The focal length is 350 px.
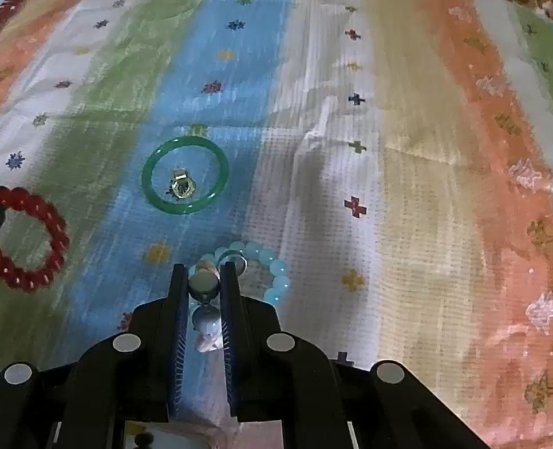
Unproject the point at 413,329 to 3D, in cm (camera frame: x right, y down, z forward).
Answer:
(9.9, 7.4, 22.9)

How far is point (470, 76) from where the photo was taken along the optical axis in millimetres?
352

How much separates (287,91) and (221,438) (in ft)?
0.970

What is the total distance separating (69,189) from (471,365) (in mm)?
362

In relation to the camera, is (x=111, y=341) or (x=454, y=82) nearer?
(x=111, y=341)

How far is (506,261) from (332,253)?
6.13 inches

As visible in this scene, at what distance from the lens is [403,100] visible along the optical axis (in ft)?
1.043

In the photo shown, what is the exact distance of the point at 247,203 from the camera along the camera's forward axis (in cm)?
26.9

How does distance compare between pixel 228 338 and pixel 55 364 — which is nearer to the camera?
pixel 228 338

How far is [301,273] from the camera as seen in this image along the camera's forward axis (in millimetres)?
243

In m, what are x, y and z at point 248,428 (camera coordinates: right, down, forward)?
(-0.012, 0.130, 0.197)

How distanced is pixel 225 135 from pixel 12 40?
0.435 metres

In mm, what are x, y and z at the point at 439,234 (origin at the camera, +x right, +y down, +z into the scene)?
(130, 10, 258)

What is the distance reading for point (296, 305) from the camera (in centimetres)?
23.3

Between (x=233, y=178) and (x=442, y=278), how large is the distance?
0.183 meters

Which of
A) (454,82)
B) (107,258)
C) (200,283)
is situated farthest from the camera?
(454,82)

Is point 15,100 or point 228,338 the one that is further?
point 15,100

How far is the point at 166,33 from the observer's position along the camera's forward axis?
36.9cm

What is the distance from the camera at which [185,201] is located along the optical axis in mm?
271

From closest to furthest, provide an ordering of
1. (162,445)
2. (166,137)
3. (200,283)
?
(200,283) → (162,445) → (166,137)

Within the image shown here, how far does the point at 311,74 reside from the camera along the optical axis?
33.2 centimetres

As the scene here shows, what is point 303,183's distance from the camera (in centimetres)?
27.4

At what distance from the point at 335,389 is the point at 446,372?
196 mm
